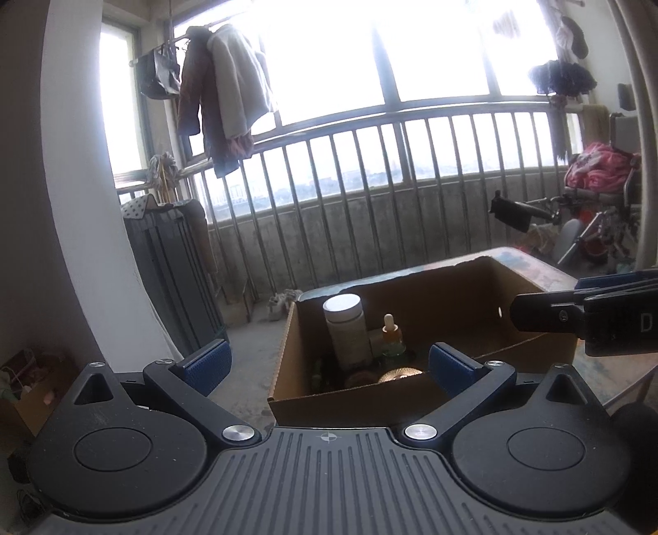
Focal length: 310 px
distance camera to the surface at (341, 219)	1.9 metres.
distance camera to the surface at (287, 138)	1.7 metres.
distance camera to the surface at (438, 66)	1.5 metres.
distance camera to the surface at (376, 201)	1.8 metres.
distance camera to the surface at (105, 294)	0.7 metres.
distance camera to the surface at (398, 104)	1.6 metres.
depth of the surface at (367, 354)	0.4 metres.
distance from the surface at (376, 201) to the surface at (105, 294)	1.5 metres.
